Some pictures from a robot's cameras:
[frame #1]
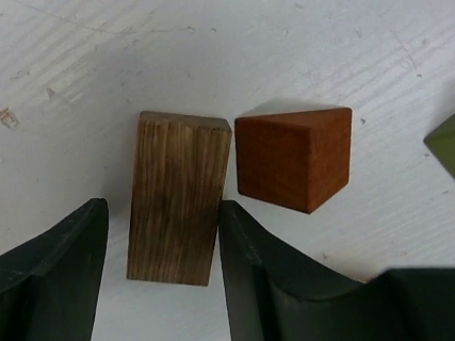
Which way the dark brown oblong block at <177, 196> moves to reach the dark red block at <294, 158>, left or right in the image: right.
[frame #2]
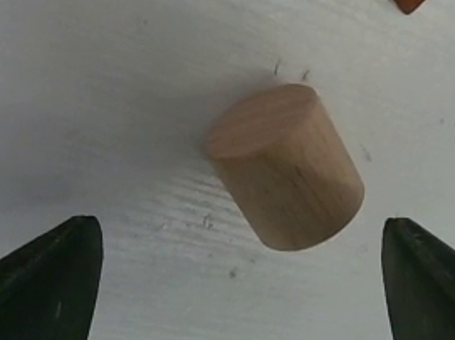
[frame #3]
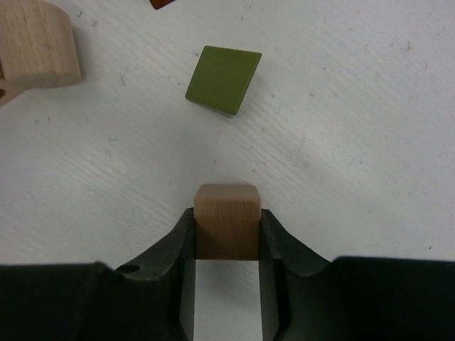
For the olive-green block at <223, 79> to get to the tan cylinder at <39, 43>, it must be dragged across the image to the left.
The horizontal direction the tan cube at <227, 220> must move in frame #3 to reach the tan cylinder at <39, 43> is left.
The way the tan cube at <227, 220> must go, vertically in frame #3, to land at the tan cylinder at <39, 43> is up.
